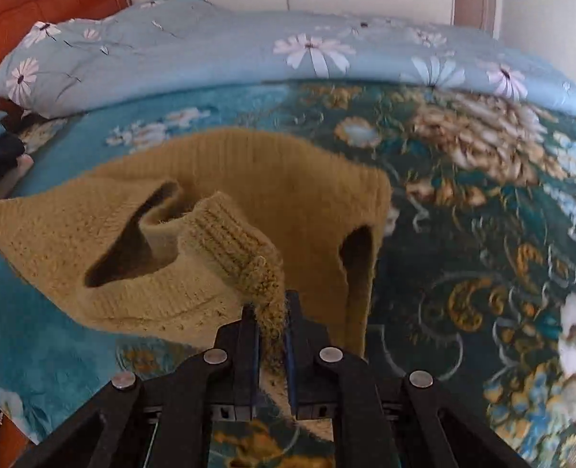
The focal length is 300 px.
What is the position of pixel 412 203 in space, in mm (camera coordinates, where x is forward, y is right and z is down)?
(323, 147, -35)

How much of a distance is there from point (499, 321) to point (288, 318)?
0.23 meters

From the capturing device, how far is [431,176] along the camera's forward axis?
1.154 ft

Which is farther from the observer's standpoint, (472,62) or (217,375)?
(472,62)

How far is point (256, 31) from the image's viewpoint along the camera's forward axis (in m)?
0.95

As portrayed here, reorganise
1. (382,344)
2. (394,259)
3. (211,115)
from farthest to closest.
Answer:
(211,115) → (394,259) → (382,344)

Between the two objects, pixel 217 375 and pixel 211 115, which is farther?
pixel 211 115

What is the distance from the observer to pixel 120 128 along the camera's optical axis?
23.12 inches

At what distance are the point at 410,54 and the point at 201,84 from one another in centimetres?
51.1

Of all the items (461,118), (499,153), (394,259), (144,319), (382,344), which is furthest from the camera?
(461,118)

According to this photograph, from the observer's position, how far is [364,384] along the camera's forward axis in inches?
2.59

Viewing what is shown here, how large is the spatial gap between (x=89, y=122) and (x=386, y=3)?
5.702ft

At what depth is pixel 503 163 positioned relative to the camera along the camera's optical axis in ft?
1.17

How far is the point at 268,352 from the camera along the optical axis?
0.335 feet

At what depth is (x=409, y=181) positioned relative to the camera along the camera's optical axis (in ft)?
1.14

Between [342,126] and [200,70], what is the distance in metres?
0.44

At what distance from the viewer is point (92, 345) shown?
0.778 ft

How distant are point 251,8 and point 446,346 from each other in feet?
6.34

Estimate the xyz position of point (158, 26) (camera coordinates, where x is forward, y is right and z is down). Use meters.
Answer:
(1.065, -0.615, -1.016)

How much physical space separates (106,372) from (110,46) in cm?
123.0

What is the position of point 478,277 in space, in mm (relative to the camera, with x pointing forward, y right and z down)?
(245, 190, 44)

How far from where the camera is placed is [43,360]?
0.730 ft
